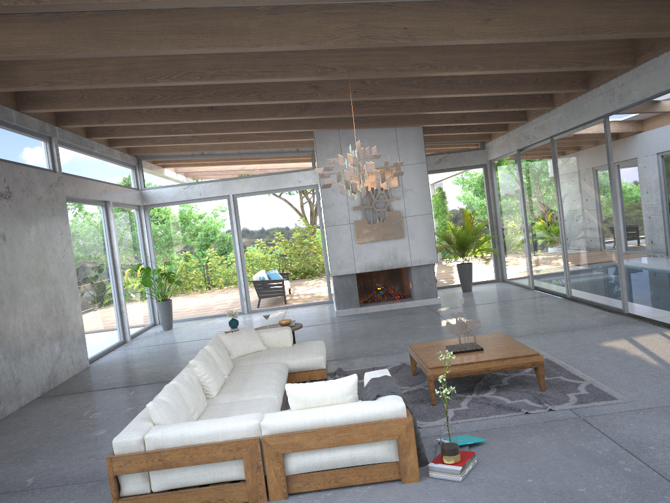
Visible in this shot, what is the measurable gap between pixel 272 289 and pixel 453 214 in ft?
14.5

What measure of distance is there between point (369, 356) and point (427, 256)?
4.04m

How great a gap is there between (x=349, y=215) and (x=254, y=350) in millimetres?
4576

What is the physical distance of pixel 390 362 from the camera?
274 inches

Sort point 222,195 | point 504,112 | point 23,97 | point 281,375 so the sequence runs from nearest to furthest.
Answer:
point 281,375 → point 23,97 → point 504,112 → point 222,195

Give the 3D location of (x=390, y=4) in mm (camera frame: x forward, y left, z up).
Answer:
(5542, -534, 2359)

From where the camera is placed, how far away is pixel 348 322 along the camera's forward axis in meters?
10.2

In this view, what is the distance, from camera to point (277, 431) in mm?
3721

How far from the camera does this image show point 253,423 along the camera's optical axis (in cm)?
373

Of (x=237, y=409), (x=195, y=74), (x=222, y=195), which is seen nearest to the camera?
(x=237, y=409)

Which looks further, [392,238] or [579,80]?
[392,238]

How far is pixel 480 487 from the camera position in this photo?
11.7ft

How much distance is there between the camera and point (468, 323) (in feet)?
18.6

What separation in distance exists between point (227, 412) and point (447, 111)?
624 centimetres

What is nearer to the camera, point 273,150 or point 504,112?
point 504,112

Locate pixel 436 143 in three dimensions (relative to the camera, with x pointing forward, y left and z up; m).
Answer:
(13.01, -2.27, 2.43)

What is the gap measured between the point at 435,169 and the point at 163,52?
27.6ft

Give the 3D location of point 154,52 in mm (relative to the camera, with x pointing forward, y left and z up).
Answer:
(5558, 1733, 1902)

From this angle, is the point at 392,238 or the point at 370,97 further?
the point at 392,238

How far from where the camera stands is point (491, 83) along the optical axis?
26.1ft

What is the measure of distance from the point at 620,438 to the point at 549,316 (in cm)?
467

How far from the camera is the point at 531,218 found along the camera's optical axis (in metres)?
11.2

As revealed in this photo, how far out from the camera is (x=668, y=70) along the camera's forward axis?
625 centimetres
